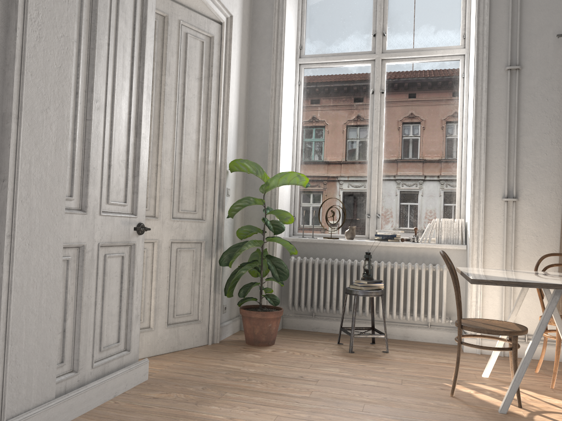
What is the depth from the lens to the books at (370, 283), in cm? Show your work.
Edge pixels: (353, 283), (383, 283)
Real size across the line of sight ~ 26.9 cm
Apparent size = 383 - 353 = 30 px
Focal length ~ 490 px
Depth = focal length * real size / apparent size = 490 * 26.9 / 30 = 439.4 cm
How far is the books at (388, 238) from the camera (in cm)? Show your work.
Edge pixels: (374, 237), (399, 237)
Real size across the line of sight ~ 25.1 cm
Apparent size = 399 - 374 = 25 px
Depth = focal length * real size / apparent size = 490 * 25.1 / 25 = 492.0 cm
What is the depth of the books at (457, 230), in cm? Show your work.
Edge pixels: (456, 219), (457, 244)
Real size across the line of sight ~ 23.9 cm
Apparent size = sqrt((457 - 456)**2 + (244 - 219)**2) = 25 px
Depth = focal length * real size / apparent size = 490 * 23.9 / 25 = 468.4 cm
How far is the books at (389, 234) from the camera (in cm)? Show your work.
Edge pixels: (376, 234), (399, 234)
Real size across the line of sight ~ 23.2 cm
Apparent size = 399 - 376 = 23 px
Depth = focal length * real size / apparent size = 490 * 23.2 / 23 = 494.3 cm
